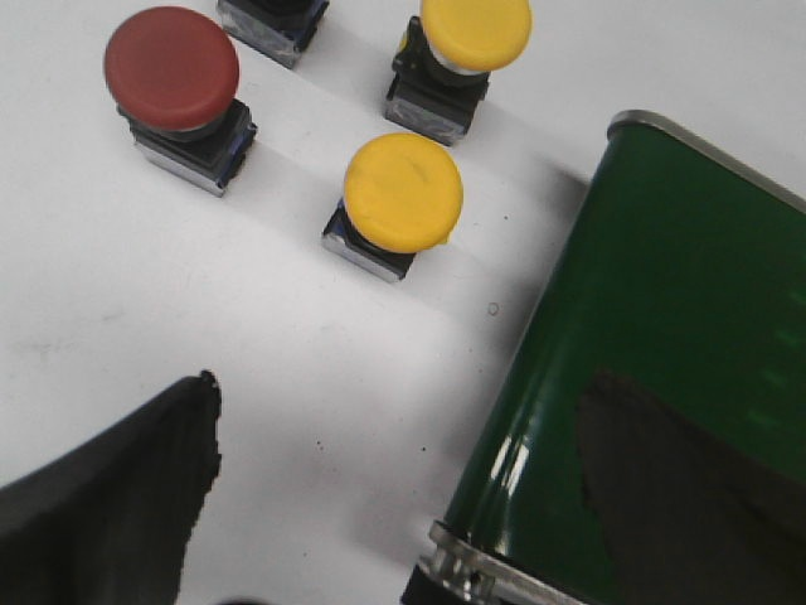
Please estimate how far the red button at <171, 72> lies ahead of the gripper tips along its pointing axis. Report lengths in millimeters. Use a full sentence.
Projected onto the approach axis, the distance from the fingertips to the red button at <171, 72> comes to 98 mm.
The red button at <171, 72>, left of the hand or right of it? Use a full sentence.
The red button at <171, 72> is positioned to the gripper's left.
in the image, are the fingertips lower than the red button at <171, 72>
Yes.
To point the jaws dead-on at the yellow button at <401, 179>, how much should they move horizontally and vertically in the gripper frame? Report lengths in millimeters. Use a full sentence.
The alignment correction needed for the yellow button at <401, 179> in the tool frame is 1 mm right and 32 mm up.
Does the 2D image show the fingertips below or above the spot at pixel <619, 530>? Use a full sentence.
The fingertips appear above the spot at pixel <619, 530> in the 2D image.
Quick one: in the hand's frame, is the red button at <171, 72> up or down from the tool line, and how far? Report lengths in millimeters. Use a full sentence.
The TCP, moving up or down in the gripper's frame to center on the red button at <171, 72>, needs to go 63 mm up.
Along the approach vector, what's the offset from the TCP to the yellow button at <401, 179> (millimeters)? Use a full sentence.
To be level with the yellow button at <401, 179>, the gripper must still advance 96 mm.
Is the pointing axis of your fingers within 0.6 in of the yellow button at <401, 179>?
No
